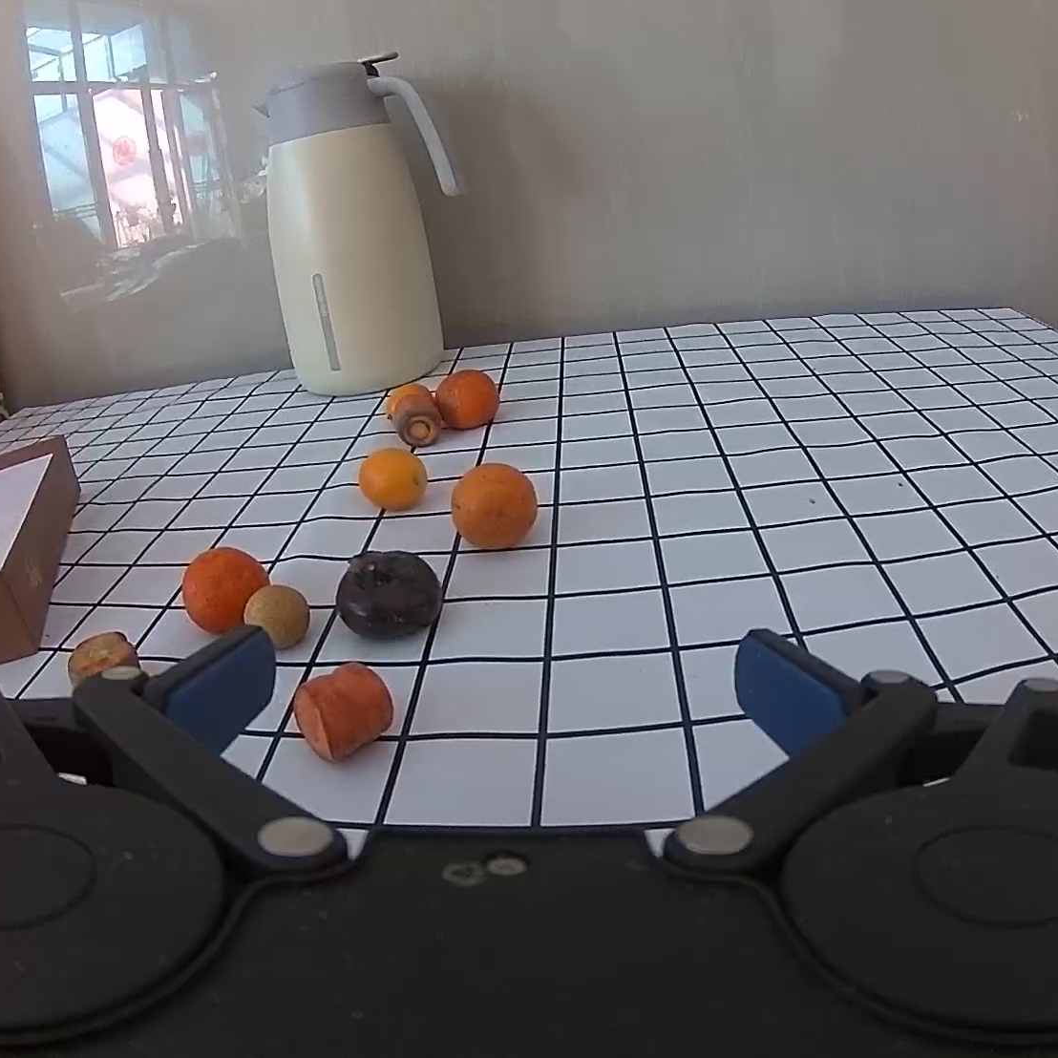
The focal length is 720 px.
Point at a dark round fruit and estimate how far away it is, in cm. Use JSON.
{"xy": [390, 594], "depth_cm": 27.4}
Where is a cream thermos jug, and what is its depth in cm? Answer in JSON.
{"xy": [347, 228], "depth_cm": 52.5}
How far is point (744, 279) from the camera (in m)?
0.641
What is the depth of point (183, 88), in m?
0.608
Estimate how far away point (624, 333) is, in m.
0.636
